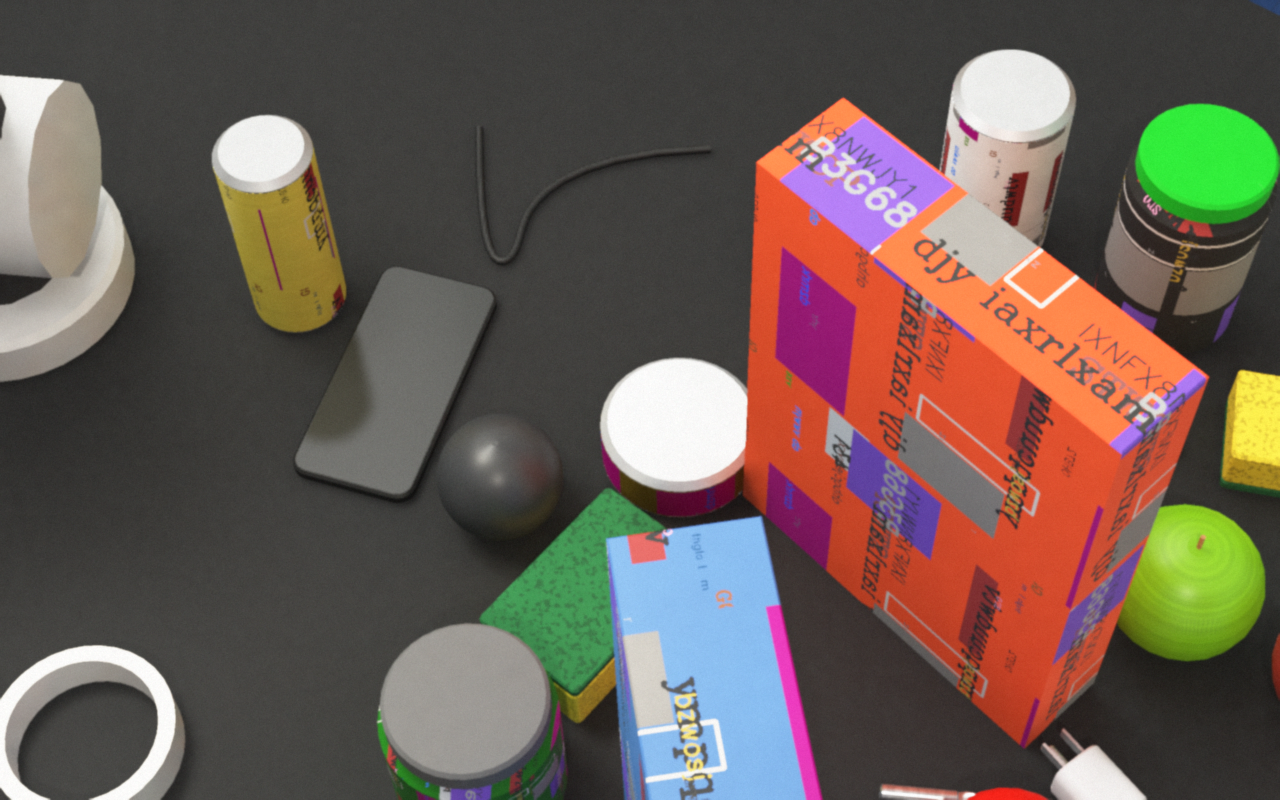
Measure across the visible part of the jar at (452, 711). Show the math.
True size: about 8.3 cm
Opposite edges: (379, 711), (559, 711)
Size in the image = 559 - 379 = 180 px
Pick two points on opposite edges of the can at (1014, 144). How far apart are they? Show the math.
True size: about 6.5 cm
Opposite edges: (946, 129), (1063, 156)
Size in the image = sqrt((1063 - 946)^2 + (156 - 129)^2) = 120 px
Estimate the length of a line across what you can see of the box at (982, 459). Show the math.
True size: about 21.7 cm
Opposite edges: (752, 284), (1133, 575)
Size in the image = sqrt((1133 - 752)^2 + (575 - 284)^2) = 479 px
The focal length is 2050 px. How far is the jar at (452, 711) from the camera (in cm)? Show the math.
Depth = focal length * true size / size in the image = 2050 * 8.3 / 180 = 94.5 cm
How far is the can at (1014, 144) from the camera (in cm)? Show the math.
Depth = focal length * true size / size in the image = 2050 * 6.5 / 120 = 111.0 cm
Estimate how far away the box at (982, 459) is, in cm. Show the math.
Depth = focal length * true size / size in the image = 2050 * 21.7 / 479 = 92.9 cm
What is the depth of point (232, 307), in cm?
118.6
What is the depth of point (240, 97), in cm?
127.5
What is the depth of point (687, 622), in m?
0.76
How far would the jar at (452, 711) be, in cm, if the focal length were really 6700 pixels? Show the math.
Depth = focal length * true size / size in the image = 6700 * 8.3 / 180 = 308.9 cm
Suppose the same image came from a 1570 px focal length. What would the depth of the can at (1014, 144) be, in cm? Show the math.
Depth = focal length * true size / size in the image = 1570 * 6.5 / 120 = 85.0 cm
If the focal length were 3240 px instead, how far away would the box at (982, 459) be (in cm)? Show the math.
Depth = focal length * true size / size in the image = 3240 * 21.7 / 479 = 146.8 cm
